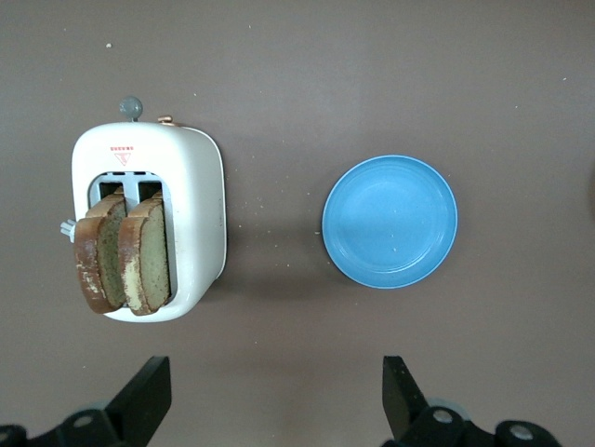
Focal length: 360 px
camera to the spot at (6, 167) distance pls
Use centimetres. approximately 53.0 cm
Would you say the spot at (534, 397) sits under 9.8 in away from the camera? no
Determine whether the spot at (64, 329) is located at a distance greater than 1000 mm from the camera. no
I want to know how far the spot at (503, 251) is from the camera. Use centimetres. approximately 56.1 cm
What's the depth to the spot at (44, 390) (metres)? approximately 0.604 m
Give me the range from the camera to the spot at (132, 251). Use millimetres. approximately 318 mm
